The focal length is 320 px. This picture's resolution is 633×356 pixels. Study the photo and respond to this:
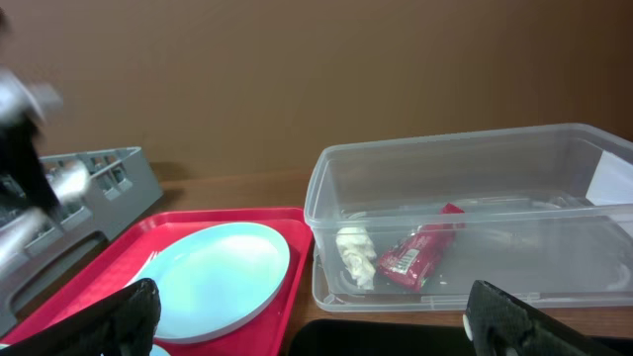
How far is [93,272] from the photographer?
0.419m

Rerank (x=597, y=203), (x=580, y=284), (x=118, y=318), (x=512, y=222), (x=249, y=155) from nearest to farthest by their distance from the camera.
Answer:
(x=118, y=318), (x=512, y=222), (x=580, y=284), (x=597, y=203), (x=249, y=155)

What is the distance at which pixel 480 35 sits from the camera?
1.634 feet

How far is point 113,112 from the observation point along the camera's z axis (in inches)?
25.31

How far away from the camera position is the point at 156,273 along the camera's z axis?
0.390 meters

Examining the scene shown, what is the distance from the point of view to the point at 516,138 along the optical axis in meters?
0.388

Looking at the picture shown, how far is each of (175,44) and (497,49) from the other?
0.542 m

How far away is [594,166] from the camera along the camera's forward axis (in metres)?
0.348

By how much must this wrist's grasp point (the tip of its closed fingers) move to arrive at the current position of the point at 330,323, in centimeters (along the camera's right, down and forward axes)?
(1.4, 8.1, 15.7)

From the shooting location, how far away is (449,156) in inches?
16.19

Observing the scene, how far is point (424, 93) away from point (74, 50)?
2.126ft

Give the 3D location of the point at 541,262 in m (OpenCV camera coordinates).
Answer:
(0.192, 0.072, 0.267)

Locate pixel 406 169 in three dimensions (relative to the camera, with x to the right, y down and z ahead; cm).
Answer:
(12.3, -1.0, 42.6)

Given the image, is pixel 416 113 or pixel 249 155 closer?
pixel 416 113

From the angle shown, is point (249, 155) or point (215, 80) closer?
point (215, 80)

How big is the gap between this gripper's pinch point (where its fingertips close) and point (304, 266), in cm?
27.8

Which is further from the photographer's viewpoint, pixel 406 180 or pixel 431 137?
pixel 406 180

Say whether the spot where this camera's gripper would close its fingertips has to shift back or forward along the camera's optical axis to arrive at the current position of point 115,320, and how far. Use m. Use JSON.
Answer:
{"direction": "back", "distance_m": 0.021}

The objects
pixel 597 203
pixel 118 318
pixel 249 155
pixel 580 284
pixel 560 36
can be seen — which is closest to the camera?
pixel 118 318

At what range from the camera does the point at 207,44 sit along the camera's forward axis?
56.0cm

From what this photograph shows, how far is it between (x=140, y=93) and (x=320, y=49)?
1.176 ft

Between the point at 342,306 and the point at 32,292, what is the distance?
1.267ft

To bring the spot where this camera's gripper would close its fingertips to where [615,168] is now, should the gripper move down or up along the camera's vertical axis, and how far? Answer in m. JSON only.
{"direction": "up", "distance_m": 0.043}

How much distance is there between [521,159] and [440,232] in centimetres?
21.9

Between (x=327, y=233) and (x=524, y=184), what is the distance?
0.293 m

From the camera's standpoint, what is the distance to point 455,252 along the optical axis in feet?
0.892

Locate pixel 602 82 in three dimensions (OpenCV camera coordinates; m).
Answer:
(0.460, -0.150, 0.506)
